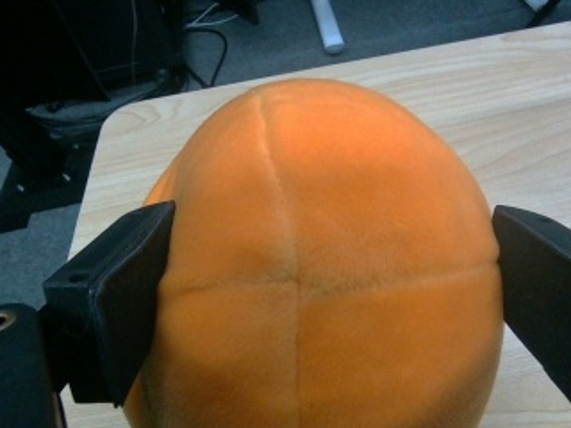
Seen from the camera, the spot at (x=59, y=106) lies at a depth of 134.0 centimetres.
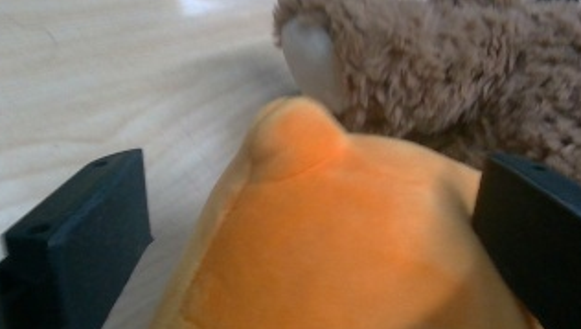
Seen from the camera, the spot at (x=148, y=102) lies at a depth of 19.5 centimetres.
